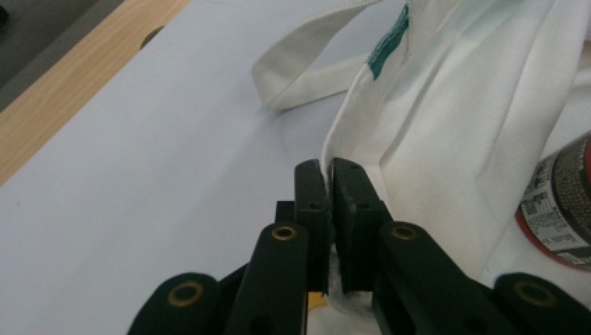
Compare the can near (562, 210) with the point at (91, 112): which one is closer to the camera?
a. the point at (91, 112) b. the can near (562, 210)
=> b. the can near (562, 210)
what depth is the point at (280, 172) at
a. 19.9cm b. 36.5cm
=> a. 19.9cm
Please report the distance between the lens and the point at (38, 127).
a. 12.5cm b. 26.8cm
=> b. 26.8cm
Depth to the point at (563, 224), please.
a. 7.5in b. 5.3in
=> b. 5.3in
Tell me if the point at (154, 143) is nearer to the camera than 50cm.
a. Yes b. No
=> a. Yes
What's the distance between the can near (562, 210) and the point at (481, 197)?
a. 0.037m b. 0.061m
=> a. 0.037m
